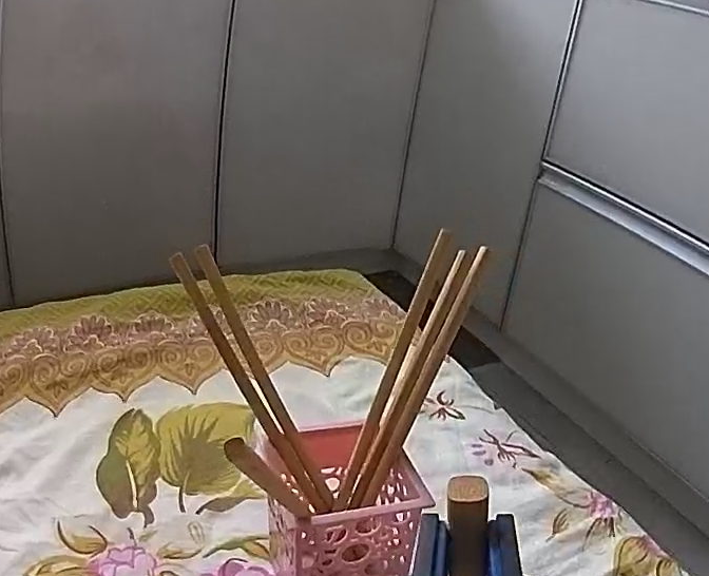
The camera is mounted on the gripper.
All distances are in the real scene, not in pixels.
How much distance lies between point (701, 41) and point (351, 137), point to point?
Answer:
Approximately 28.0 inches.
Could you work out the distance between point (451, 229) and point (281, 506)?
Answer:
Roughly 39.0 inches in a straight line.
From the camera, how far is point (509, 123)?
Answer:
That's 41.8 inches.
